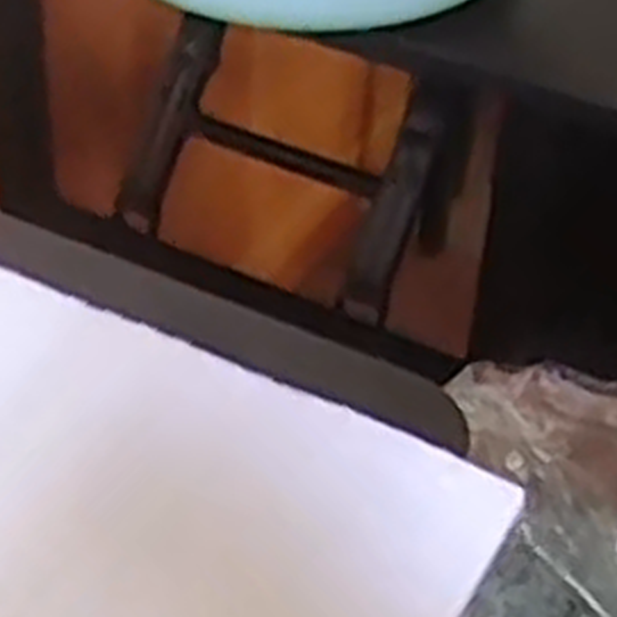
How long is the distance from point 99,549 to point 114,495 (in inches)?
0.73

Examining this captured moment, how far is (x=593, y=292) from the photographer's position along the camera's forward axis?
77.0cm

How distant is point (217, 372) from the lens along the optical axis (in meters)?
0.445

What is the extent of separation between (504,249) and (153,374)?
37.0 centimetres

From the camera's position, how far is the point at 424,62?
0.671 metres

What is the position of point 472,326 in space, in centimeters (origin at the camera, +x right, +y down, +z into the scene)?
(9.3, 1.0, 79.5)

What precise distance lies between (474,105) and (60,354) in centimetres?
30.8

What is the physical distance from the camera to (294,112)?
149.0 centimetres

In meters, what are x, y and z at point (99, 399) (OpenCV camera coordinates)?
(-0.067, 0.029, 0.435)

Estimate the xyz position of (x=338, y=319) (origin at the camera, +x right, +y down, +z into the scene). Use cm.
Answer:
(1.8, 0.7, 83.6)

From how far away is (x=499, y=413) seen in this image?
64.0cm

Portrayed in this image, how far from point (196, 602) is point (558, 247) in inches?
16.47

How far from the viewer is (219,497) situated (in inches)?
16.03

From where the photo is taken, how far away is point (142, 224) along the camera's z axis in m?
0.882

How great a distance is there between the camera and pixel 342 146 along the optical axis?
5.027 feet

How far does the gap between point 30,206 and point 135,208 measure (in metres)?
0.069

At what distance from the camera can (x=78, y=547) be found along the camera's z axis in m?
0.397

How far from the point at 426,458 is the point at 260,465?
0.163 ft
